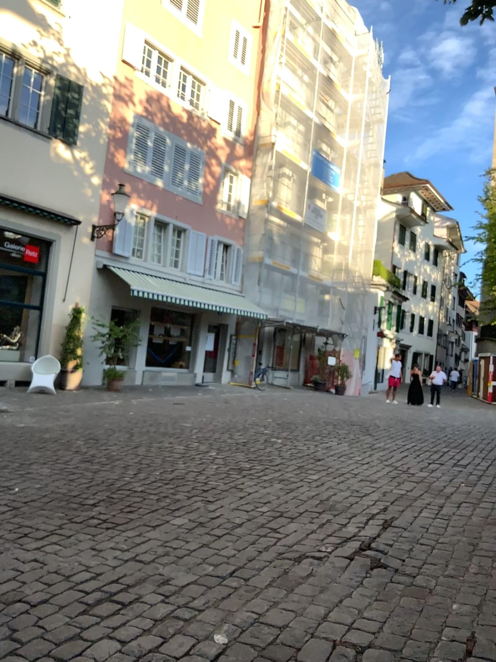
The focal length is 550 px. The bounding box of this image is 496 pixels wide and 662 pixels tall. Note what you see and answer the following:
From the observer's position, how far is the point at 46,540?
138 inches

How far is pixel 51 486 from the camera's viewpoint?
4809 millimetres

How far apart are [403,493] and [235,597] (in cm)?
251

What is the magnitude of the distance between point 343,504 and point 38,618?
264cm

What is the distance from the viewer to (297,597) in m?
2.81

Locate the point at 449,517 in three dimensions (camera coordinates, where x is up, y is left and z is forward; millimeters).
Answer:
(-1476, -1546, 4227)

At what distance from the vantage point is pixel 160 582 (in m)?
2.95

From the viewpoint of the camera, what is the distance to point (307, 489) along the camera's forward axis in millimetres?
4965

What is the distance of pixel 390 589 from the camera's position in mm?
2926

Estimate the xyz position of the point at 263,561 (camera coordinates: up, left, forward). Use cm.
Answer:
(-140, -10, 327)

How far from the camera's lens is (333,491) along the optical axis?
489 cm

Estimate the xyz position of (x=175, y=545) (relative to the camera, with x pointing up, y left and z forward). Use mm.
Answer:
(-1399, 450, 3494)

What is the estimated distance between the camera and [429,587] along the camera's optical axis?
2.98 metres

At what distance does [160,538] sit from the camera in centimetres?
363
